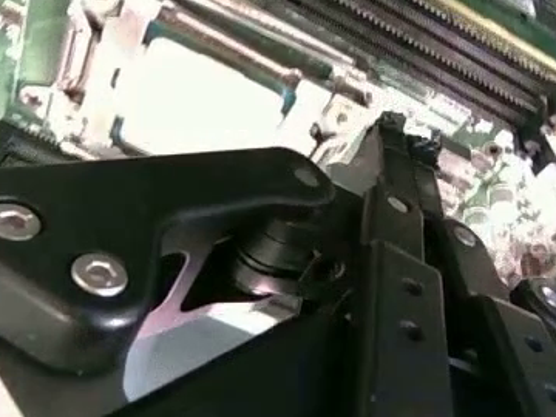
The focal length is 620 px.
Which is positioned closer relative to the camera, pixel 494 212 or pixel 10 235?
pixel 10 235

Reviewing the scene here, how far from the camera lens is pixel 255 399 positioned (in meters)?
0.071

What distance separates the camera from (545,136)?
14.8cm

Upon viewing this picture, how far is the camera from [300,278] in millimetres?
113

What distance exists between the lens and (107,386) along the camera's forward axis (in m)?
0.074

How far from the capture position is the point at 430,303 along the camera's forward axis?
88 millimetres

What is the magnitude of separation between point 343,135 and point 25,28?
3.69 inches

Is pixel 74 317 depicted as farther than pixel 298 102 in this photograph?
No

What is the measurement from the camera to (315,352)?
0.264ft

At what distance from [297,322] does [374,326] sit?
0.012 m

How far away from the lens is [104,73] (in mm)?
174

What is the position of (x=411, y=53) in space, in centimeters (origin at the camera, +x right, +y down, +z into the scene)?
(3.4, -4.0, 15.3)

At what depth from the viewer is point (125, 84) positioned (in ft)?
0.574

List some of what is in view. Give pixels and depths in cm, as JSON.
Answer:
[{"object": "cpu", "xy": [200, 94], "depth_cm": 17.1}]

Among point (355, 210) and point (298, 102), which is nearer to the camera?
point (355, 210)

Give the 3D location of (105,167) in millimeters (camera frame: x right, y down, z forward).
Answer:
(-25, -6, 92)

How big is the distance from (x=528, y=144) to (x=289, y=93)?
6.5cm

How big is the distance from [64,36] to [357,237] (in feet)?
0.346
